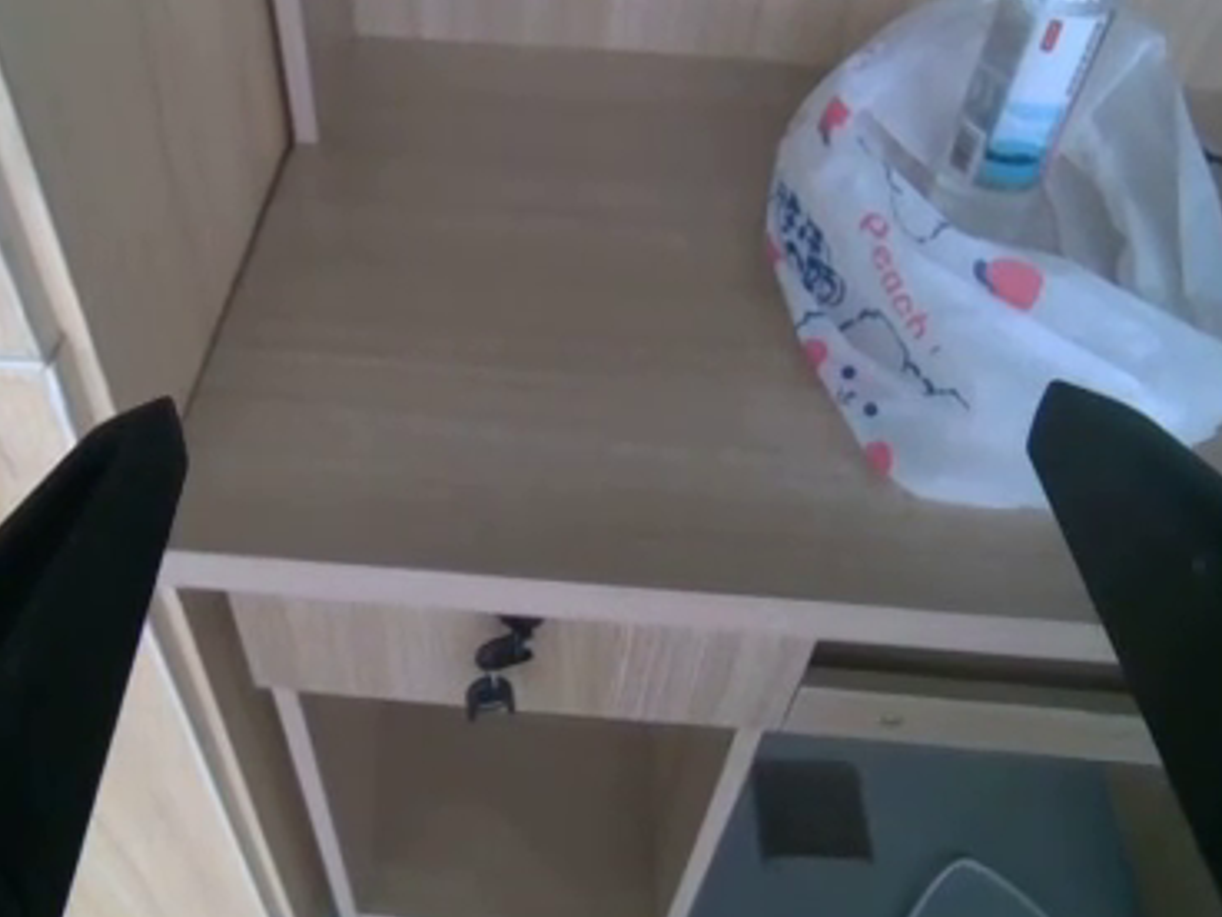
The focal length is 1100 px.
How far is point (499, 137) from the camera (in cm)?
66.9
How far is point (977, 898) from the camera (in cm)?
108.2
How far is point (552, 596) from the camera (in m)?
0.47
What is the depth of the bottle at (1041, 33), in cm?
52.3
